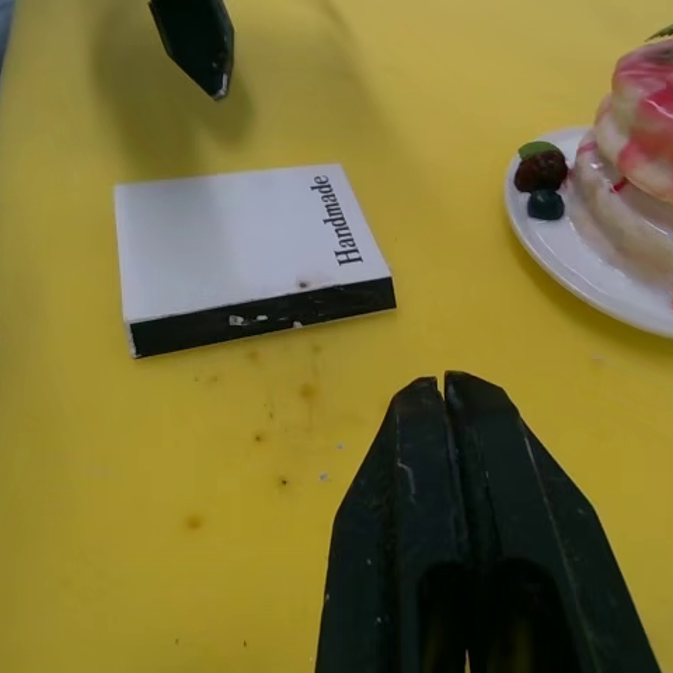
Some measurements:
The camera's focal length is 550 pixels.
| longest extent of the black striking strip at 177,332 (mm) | 82 |
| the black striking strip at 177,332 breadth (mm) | 10 |
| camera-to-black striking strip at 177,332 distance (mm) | 164 |
